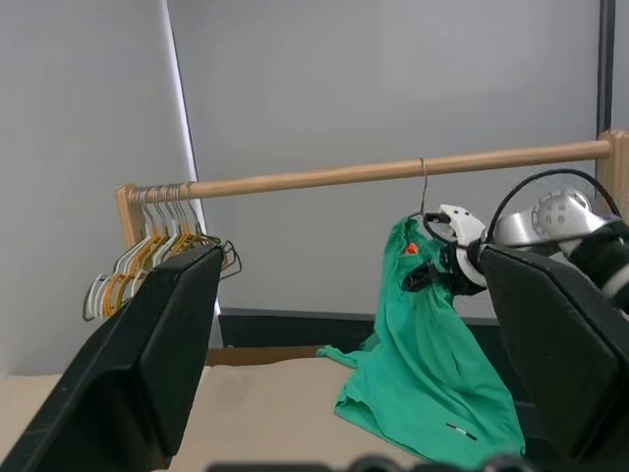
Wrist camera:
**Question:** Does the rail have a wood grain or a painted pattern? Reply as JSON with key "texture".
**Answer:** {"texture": "wood grain"}

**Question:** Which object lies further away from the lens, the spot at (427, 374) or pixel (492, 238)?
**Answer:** spot at (427, 374)

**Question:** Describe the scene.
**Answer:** A green garment hangs from a wooden rail on the right, with a robotic arm beside it. A bunch of hangers is gathered at the left end of the rail. Below is a tan surface, with plain grey panels behind and dark gripper fingers in the foreground.

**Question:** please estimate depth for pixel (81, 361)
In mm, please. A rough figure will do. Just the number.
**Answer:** 62

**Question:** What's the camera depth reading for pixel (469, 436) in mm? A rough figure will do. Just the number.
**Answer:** 436

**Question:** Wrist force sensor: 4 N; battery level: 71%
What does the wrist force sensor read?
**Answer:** The wrist force sensor reads 4 N.

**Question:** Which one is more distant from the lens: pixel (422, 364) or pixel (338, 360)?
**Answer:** pixel (338, 360)

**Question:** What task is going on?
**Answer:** Hanging clothes on a rack

